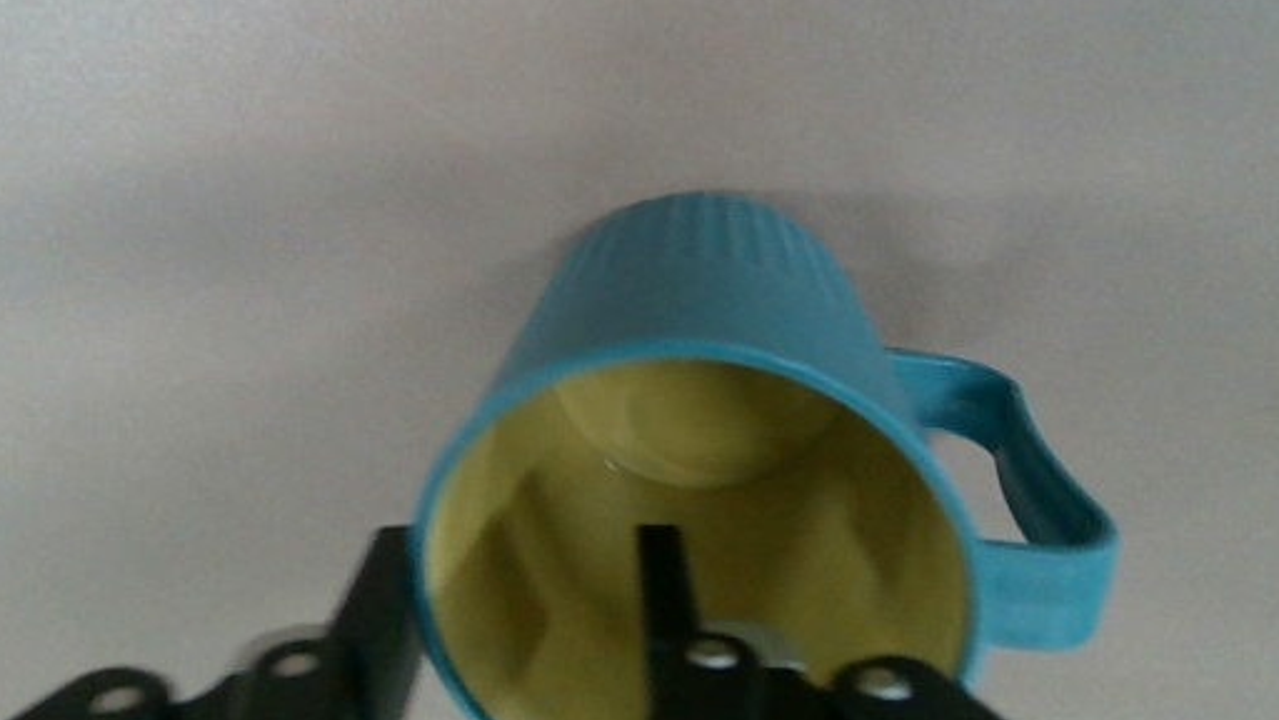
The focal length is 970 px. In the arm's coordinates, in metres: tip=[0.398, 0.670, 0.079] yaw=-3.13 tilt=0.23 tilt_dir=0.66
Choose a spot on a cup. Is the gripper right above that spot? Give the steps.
Cup: pixel (710, 473)
Where the gripper would land: (556, 501)
Offset right in the image: about 0.028 m
Offset up in the image: about -0.009 m (measured in the arm's xy plane; from this camera angle, the point appears above the landing spot)
Image right, in the arm's axes = (cos(yaw), sin(yaw)) = (cos(-3.13), sin(-3.13)) = (-1.000, -0.012)
Image up, in the arm's axes = (-sin(yaw), cos(yaw)) = (0.012, -1.000)
Move = offset right * image right + offset up * image up = 0.028 * (-1.000, -0.012) + (-0.009) * (0.012, -1.000) = (-0.028, 0.009) m
Goal = tip + move = (0.398, 0.670) + (-0.028, 0.009) = (0.370, 0.679) m
Distance to move = sqrt((-0.028)^2 + 0.009^2) = 0.029 m
Lined up (within 0.02 m)? 0.029 >= 0.02, so no
